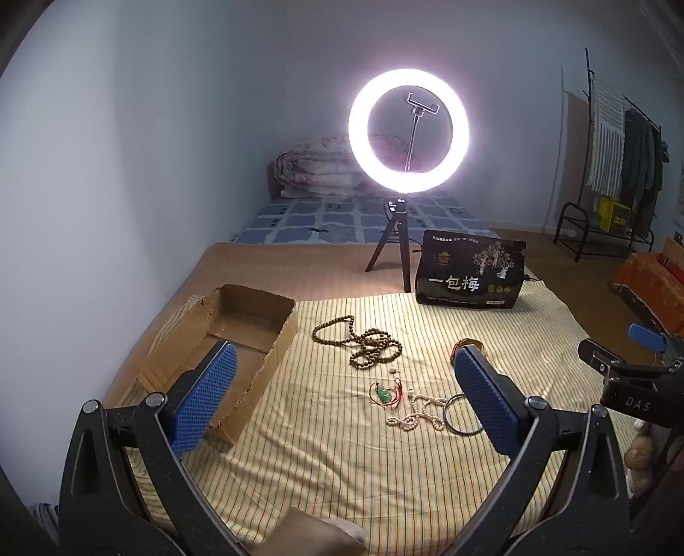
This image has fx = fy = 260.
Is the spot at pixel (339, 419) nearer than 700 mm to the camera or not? yes
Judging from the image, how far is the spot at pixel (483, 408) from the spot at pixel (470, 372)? approximately 17 mm
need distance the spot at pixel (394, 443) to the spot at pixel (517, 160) approximately 2047 mm
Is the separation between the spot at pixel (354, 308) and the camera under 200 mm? no
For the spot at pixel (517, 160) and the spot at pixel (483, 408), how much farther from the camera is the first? approximately 1454 mm
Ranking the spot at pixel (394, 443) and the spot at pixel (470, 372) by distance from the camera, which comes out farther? the spot at pixel (394, 443)
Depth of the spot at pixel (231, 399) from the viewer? approximately 321 mm
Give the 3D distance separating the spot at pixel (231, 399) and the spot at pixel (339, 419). approximately 156 mm
